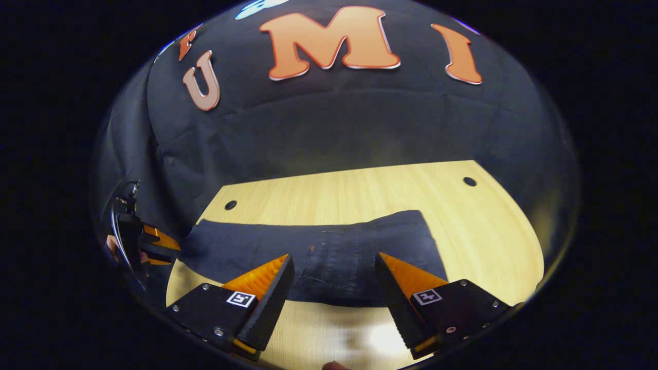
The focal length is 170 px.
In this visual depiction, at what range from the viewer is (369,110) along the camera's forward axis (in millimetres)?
426

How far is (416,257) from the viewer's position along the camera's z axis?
259 millimetres

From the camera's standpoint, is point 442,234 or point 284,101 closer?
point 442,234

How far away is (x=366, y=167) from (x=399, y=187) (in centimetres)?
16.7

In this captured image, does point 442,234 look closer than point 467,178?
Yes

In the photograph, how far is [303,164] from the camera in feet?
1.981

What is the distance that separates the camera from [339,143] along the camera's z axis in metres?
0.526

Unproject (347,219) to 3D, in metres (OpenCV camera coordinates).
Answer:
(0.045, 0.084, 0.403)

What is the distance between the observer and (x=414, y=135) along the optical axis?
0.472m

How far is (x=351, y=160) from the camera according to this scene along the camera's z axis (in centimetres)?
57.5

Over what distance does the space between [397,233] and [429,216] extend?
4.74 inches

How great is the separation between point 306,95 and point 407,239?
494mm

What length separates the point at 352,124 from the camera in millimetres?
470

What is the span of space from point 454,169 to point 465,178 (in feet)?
0.223

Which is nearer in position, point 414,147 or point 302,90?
point 302,90

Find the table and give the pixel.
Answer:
(482, 231)

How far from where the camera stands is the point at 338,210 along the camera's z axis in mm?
437

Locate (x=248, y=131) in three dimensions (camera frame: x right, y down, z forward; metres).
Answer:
(-0.290, -0.232, 0.508)
